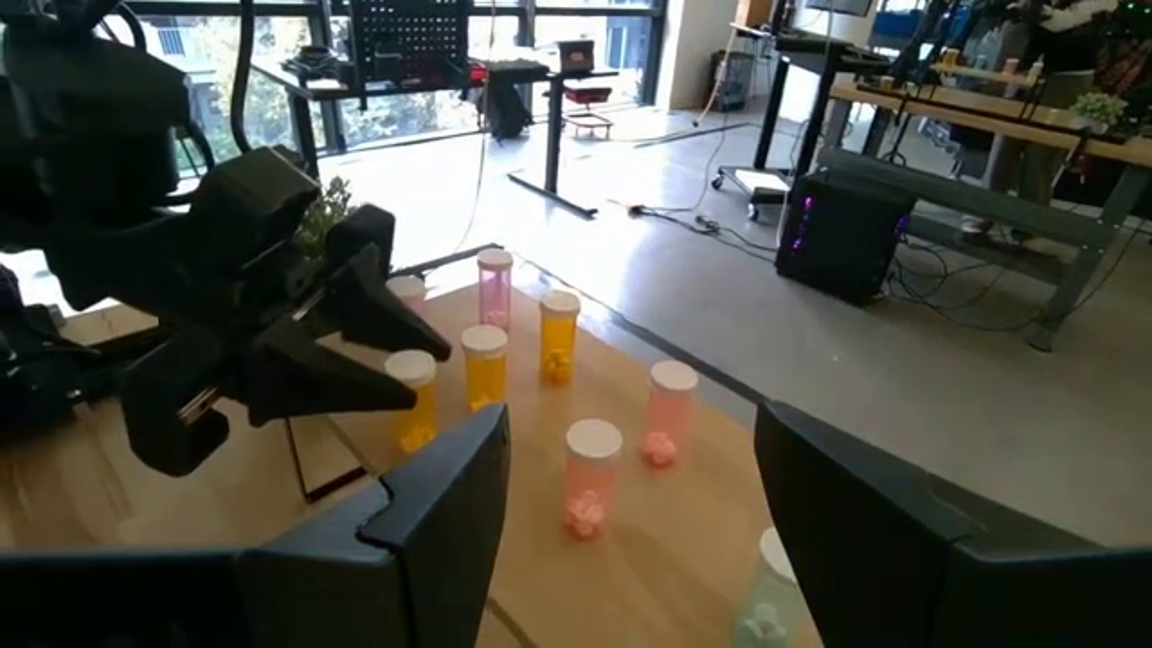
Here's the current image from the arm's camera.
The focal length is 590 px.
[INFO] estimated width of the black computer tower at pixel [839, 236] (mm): 517
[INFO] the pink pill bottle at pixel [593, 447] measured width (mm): 23
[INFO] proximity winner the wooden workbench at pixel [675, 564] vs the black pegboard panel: wooden workbench
